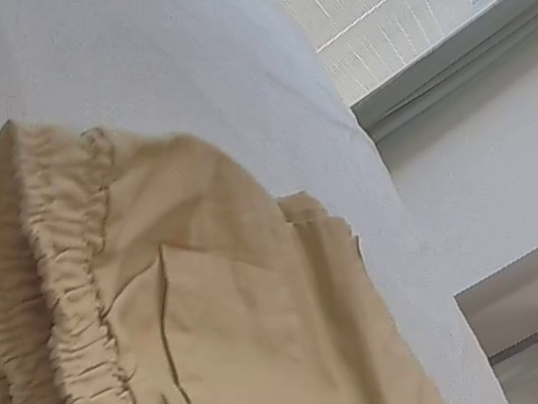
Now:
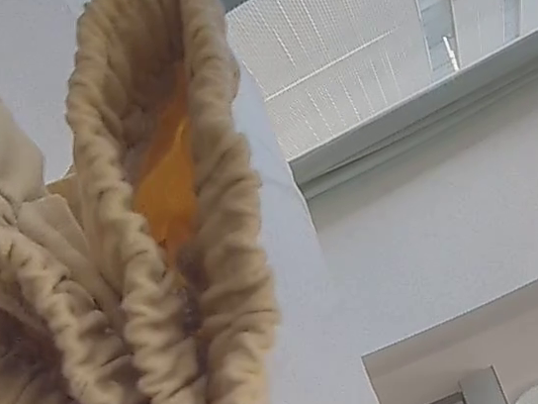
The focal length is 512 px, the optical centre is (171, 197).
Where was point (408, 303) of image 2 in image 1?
[485, 243]
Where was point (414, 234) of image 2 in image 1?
[481, 171]
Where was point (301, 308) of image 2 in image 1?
[392, 251]
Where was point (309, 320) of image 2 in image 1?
[401, 262]
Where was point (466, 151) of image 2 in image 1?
[520, 79]
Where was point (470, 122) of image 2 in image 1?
[519, 49]
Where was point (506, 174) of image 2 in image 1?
out of view
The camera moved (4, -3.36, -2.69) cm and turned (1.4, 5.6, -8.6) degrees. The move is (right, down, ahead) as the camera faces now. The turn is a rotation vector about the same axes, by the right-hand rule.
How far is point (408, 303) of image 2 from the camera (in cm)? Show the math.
Same point in image 1: (485, 243)
Lens distortion: too large to triangulate
Depth by eye ~ 191.0 cm
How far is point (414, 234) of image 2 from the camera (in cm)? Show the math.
Same point in image 1: (481, 171)
Lens distortion: too large to triangulate
Depth by eye ~ 196.6 cm
